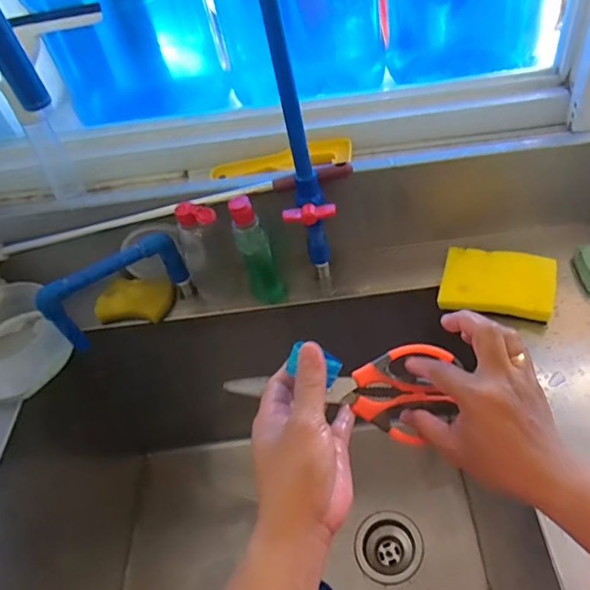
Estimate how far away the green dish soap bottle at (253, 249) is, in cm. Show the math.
Opposite edges: (237, 196), (273, 304)
Actual size parallel to the image plane ≈ 15.4 cm
Apparent size = √((273 − 237)² + (304 − 196)²) = 114 px
Focal length ≈ 510 px
Distance = focal length × actual size / apparent size = 510 × 15.4 / 114 = 68.9 cm
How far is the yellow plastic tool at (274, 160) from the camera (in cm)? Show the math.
Opposite edges: (212, 168), (352, 150)
Actual size parallel to the image plane ≈ 19.8 cm
Apparent size = √((352 − 212)² + (168 − 150)²) = 141 px
Distance = focal length × actual size / apparent size = 510 × 19.8 / 141 = 71.6 cm
